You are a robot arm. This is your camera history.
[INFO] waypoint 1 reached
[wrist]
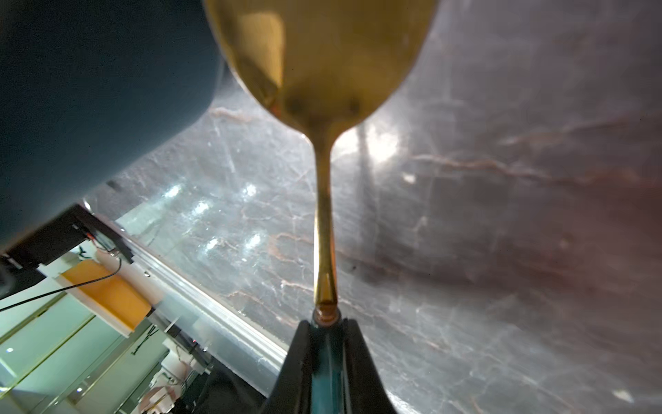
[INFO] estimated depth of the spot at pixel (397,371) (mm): 143
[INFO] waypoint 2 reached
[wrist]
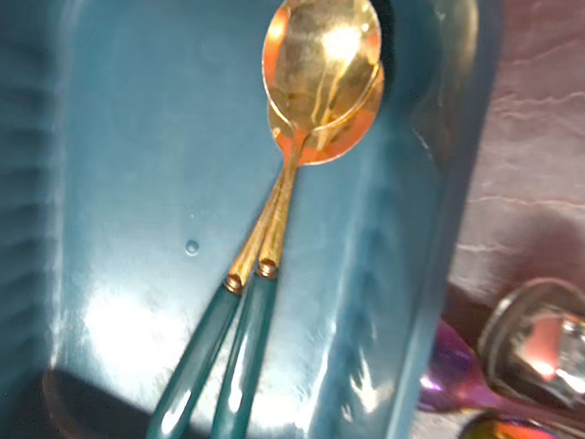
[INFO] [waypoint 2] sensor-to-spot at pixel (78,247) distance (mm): 201
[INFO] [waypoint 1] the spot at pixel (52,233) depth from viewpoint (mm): 310
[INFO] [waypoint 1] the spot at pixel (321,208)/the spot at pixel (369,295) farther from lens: spot at pixel (369,295)
